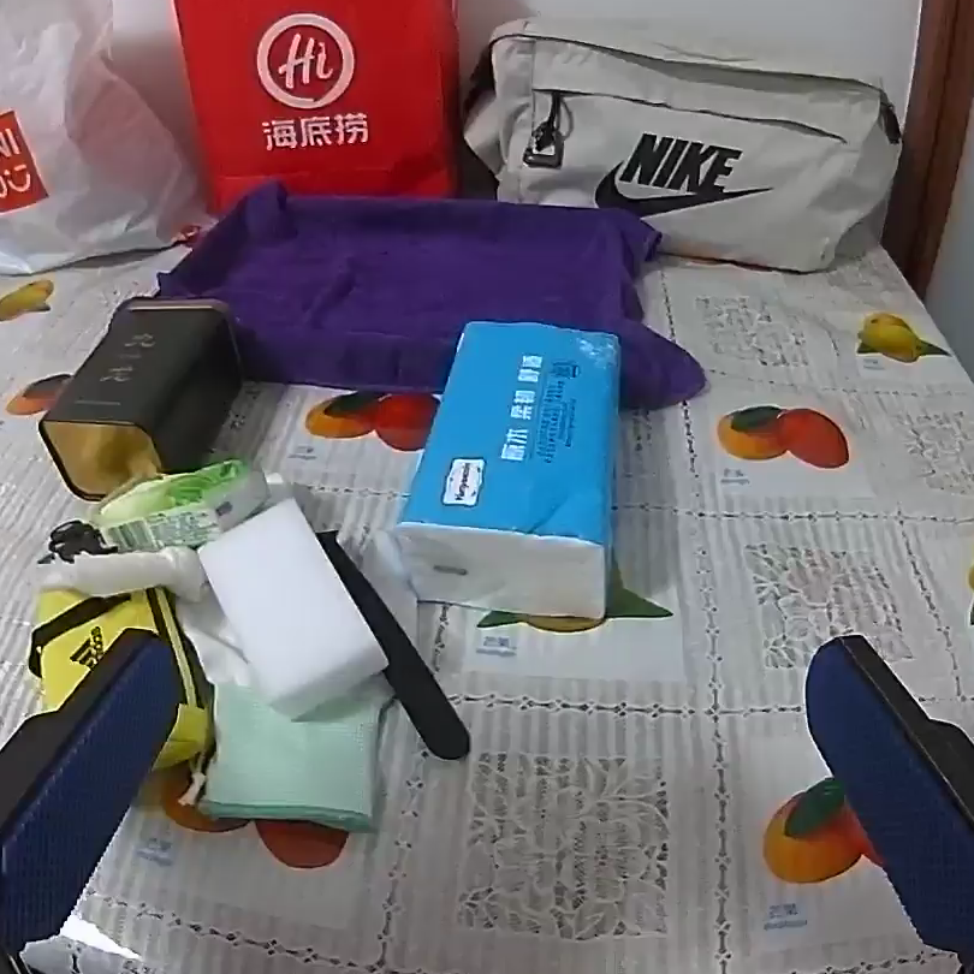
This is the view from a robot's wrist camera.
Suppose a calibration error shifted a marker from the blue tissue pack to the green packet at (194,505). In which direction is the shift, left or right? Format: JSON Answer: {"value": "left"}
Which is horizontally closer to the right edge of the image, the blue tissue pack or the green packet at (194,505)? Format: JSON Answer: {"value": "the blue tissue pack"}
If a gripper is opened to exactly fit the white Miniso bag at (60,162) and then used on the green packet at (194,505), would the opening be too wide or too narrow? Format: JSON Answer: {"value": "too wide"}
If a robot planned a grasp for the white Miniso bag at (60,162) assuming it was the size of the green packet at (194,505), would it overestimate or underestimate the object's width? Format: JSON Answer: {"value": "underestimate"}
